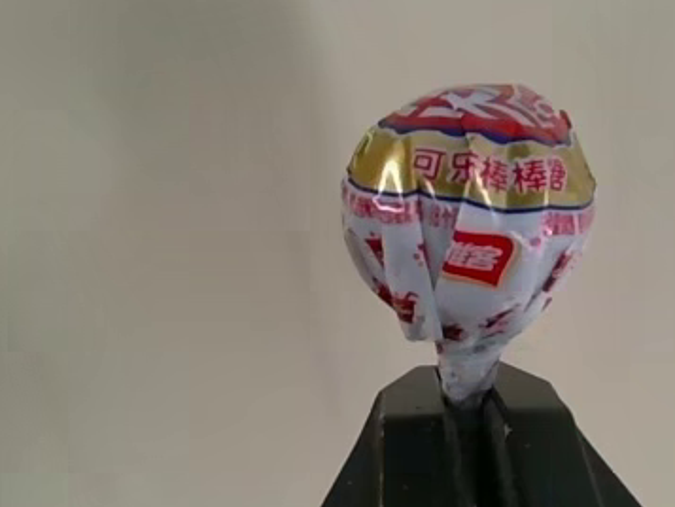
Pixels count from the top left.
Camera distance of point <447, 186>? Reply in plain English.

Point <447, 186> appears at a camera distance of 74 mm.

Camera distance of point <439, 439>? Reply in plain English.

Point <439, 439> appears at a camera distance of 75 mm.

Camera distance of point <418, 178>? Reply in plain English.

Point <418, 178> appears at a camera distance of 75 mm.

Camera distance of the white lollipop at pixel <469, 201>? Reply in plain English.

The white lollipop at pixel <469, 201> appears at a camera distance of 73 mm.

Camera distance of point <405, 447>? Reply in plain English.

Point <405, 447> appears at a camera distance of 74 mm.

